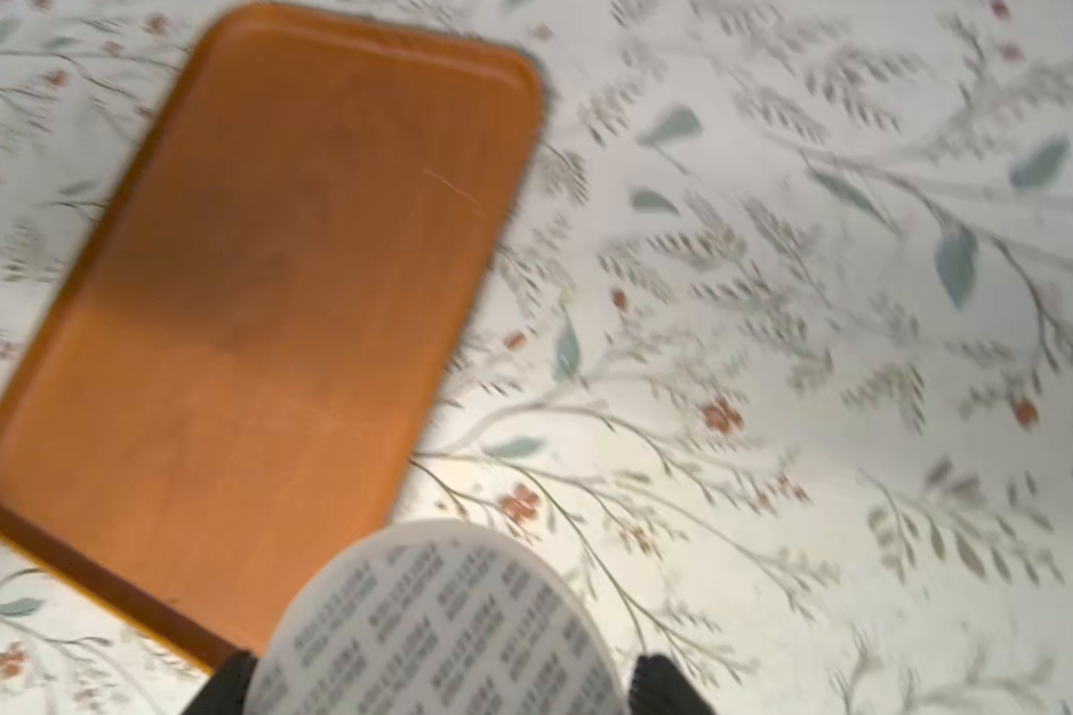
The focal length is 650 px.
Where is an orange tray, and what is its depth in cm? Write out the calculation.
Location: (218, 398)
Endpoints: (112, 606), (428, 34)
Apparent span = √((428 − 112)² + (606 − 34)²) = 653 px
Physical span ≈ 30.9 cm
Depth = focal length × physical span / apparent span = 650 × 30.9 / 653 = 30.8 cm
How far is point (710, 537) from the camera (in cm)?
25.1
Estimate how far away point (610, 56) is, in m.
0.330
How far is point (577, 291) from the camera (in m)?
0.295
